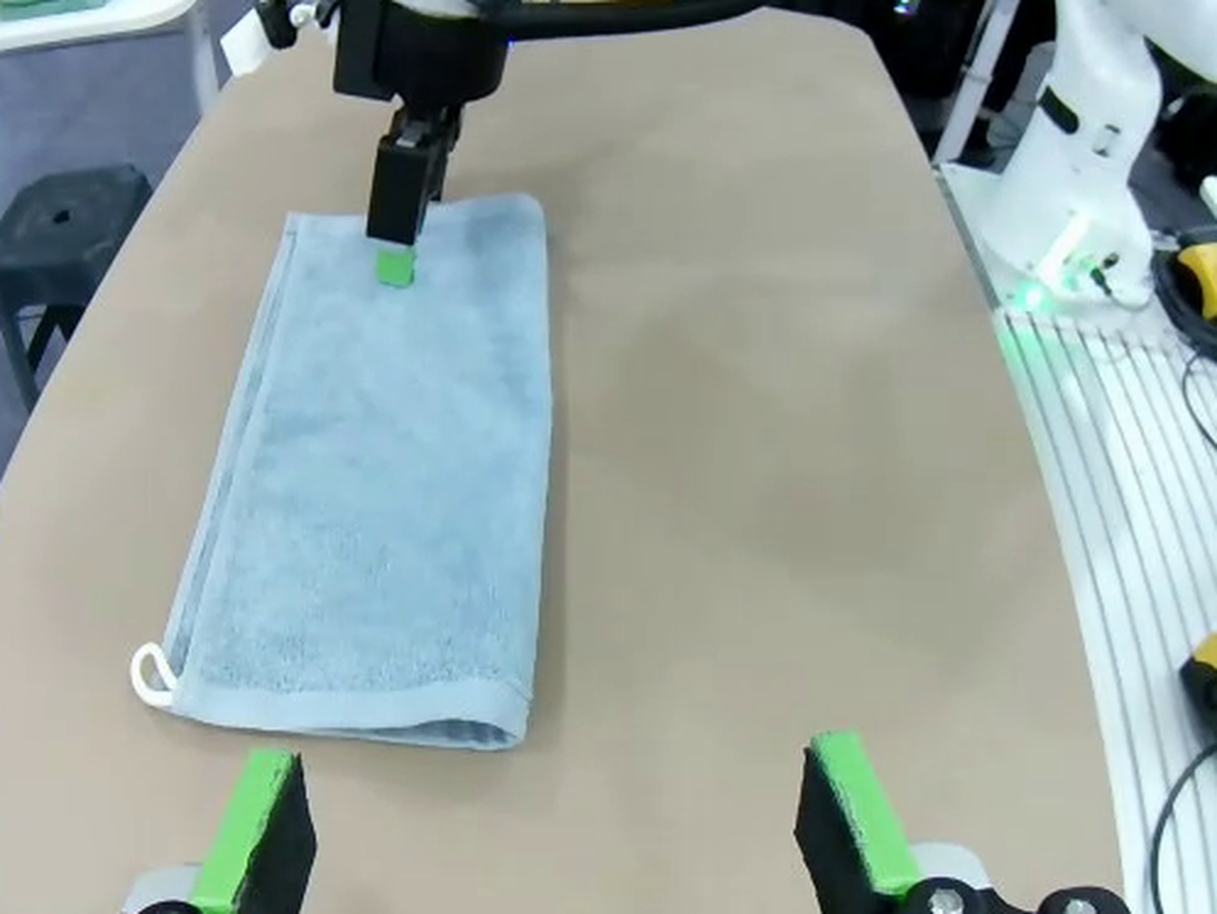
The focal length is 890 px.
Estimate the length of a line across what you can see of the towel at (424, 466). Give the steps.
True span ≈ 17.5 cm
Edge pixels: (218, 451), (547, 476)
Apparent span = √((547 − 218)² + (476 − 451)²) = 330 px
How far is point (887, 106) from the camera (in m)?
0.706
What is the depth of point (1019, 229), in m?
0.772
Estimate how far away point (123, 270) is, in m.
0.530
